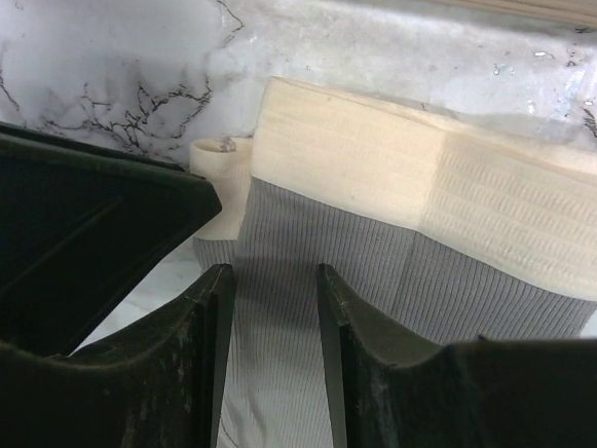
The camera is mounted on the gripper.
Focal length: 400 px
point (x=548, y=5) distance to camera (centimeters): 11.8
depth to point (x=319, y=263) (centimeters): 15.3
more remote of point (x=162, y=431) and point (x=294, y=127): point (x=294, y=127)
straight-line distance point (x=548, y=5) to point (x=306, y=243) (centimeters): 10.6
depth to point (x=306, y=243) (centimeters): 15.1
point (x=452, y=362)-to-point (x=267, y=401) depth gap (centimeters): 14.7
